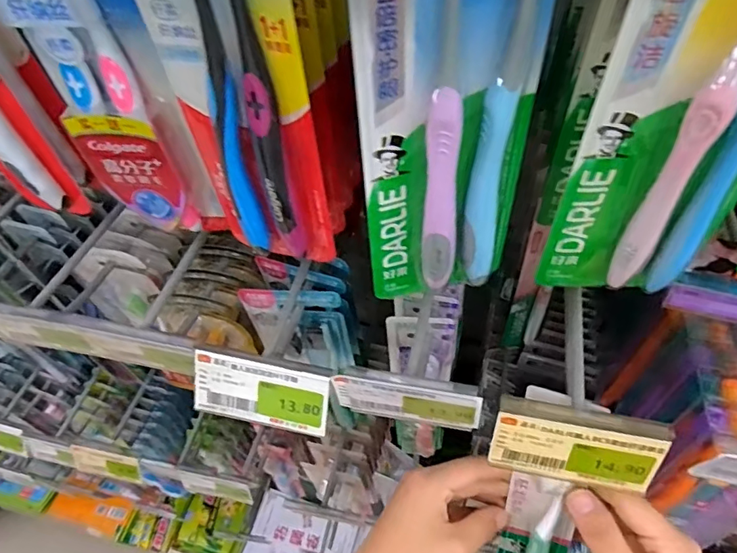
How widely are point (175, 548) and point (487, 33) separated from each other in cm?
121.6

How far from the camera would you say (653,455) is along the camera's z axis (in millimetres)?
247

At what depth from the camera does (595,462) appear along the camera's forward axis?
10.24 inches

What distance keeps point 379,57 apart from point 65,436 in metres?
0.610

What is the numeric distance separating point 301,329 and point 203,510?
936 millimetres

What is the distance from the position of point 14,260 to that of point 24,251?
17 mm

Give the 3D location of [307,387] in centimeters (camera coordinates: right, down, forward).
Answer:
(-3.5, 6.2, 28.6)

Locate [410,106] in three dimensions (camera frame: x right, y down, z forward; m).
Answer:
(0.016, -0.063, 0.189)

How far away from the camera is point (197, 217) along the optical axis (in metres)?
0.295

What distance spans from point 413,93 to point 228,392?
202 mm

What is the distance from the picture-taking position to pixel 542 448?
0.263 meters

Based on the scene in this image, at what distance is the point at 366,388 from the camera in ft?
0.904

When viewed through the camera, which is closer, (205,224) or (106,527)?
(205,224)

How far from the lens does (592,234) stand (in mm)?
232

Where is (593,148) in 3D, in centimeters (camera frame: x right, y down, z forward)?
(8.5, -4.8, 19.2)

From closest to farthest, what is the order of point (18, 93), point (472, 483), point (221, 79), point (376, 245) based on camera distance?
point (221, 79)
point (376, 245)
point (18, 93)
point (472, 483)

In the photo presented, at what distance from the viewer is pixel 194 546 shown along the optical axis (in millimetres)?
1063

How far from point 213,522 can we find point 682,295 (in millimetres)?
1088

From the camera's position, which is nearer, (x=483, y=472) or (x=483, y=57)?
(x=483, y=57)

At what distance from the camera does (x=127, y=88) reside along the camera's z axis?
0.750ft

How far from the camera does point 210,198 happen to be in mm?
297

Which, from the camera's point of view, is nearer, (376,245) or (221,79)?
(221,79)

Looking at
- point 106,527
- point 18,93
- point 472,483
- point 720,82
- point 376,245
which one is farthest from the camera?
point 106,527
